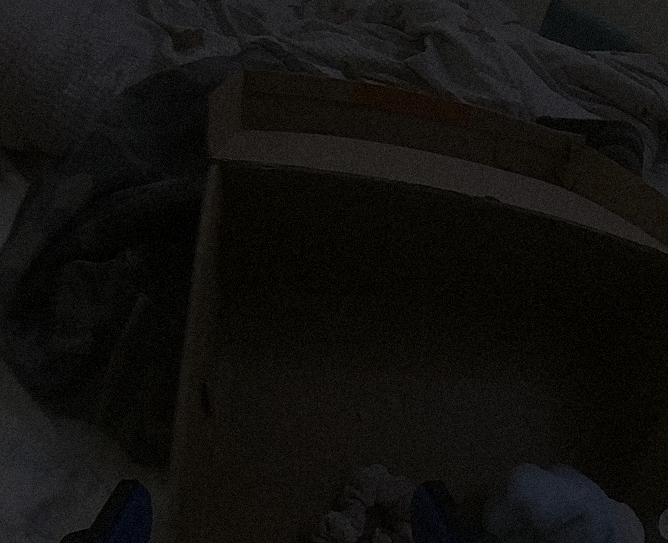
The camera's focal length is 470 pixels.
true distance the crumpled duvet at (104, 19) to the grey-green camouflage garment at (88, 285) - 33 cm
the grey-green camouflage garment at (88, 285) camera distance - 24 cm
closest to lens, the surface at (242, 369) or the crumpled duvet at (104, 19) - the surface at (242, 369)
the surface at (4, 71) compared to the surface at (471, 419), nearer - the surface at (471, 419)
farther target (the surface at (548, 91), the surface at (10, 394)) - the surface at (548, 91)
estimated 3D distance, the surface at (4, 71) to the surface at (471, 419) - 45 cm
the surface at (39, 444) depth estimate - 21 cm
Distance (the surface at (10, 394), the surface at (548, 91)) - 64 cm
